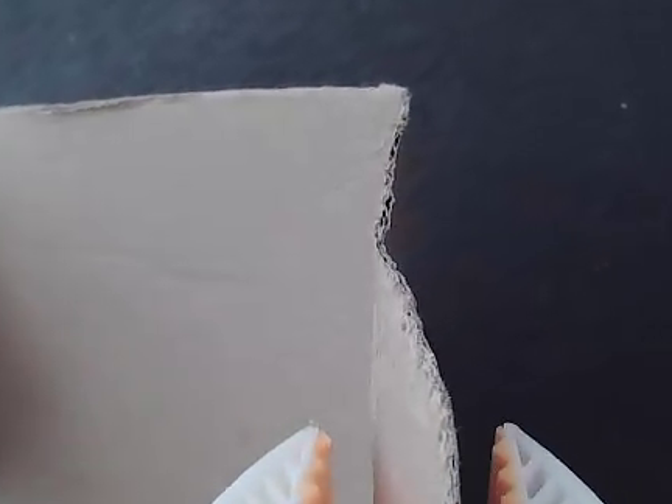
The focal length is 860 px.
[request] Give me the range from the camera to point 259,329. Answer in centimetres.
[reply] Approx. 19.3 cm
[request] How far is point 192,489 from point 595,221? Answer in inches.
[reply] Approx. 6.0 in
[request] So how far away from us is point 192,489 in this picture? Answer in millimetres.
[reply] Approx. 204 mm
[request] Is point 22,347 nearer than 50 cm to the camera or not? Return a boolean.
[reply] True
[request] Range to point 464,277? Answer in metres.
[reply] Approx. 0.282 m
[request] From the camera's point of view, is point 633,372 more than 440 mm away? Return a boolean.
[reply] False
